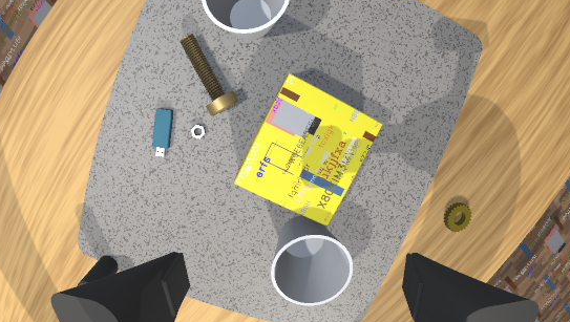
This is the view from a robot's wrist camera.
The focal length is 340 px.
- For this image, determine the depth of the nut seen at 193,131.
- approx. 335 mm
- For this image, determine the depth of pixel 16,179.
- approx. 340 mm
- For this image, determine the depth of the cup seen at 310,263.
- approx. 359 mm
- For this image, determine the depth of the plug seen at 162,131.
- approx. 330 mm
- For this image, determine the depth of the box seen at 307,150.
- approx. 291 mm
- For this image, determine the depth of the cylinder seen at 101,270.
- approx. 331 mm
